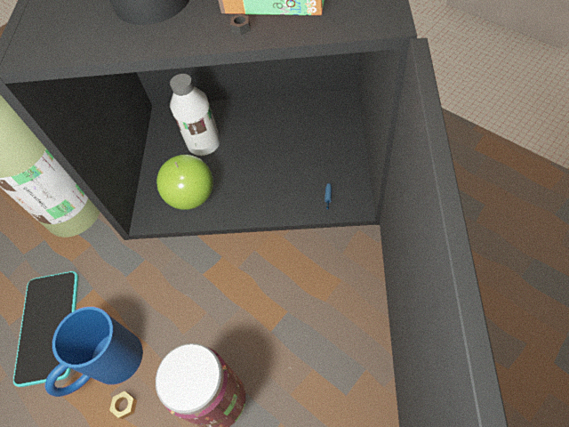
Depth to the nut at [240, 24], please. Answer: 39.9 centimeters
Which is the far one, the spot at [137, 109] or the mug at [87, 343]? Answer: The spot at [137, 109]
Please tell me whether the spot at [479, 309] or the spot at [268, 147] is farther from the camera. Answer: The spot at [268, 147]
